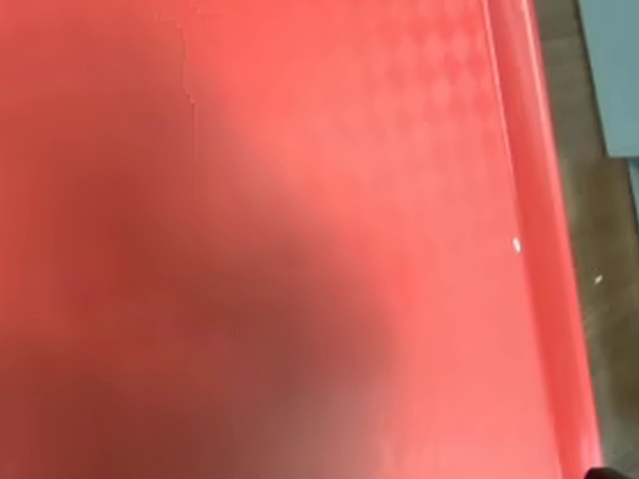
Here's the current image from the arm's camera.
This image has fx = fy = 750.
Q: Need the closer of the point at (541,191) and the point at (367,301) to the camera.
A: the point at (367,301)
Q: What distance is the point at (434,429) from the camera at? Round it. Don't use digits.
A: thirty-one centimetres
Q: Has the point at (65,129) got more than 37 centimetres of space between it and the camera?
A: no
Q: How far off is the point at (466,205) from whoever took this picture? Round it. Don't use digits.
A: thirty-three centimetres
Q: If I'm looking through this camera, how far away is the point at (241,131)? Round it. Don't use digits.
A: twenty-five centimetres
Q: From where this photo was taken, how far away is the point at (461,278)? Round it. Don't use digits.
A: thirty-two centimetres
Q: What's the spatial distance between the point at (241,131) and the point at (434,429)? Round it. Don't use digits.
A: fifteen centimetres
